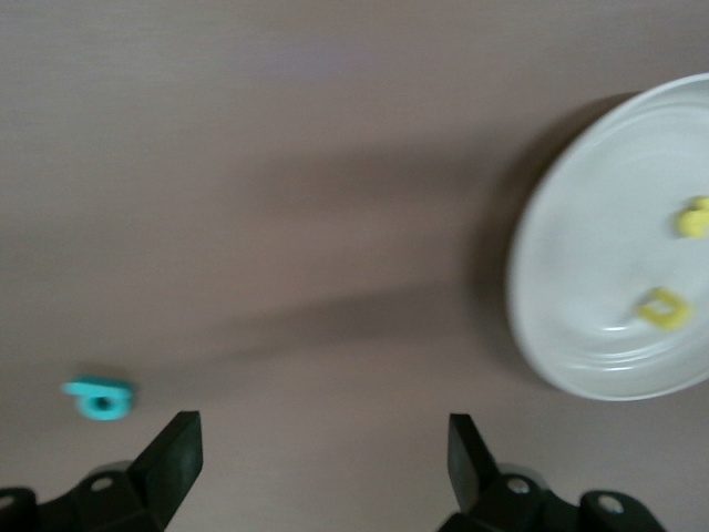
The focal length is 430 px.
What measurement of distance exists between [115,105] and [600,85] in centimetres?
25.0

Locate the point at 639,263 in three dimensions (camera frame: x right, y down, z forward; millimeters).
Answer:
(179, -3, 270)

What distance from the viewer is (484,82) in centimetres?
22.2

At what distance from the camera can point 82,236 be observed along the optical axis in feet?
0.73

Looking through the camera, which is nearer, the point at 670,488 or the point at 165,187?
the point at 165,187

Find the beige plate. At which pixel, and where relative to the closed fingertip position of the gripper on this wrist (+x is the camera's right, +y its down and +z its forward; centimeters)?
(598, 266), offset (16.1, -6.0, 10.2)

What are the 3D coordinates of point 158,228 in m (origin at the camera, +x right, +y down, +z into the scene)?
(-0.105, -0.021, 0.225)

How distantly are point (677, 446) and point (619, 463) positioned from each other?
0.05m

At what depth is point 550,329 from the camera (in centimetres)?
27.1

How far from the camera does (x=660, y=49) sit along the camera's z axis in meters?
0.23

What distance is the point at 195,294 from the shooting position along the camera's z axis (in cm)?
24.0

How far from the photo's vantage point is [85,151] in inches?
8.17

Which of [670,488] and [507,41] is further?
[670,488]

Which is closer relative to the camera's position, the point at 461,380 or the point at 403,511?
the point at 461,380

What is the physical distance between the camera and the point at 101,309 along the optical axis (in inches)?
9.29

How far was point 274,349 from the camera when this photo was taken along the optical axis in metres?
0.26

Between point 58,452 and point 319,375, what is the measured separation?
6.66 inches
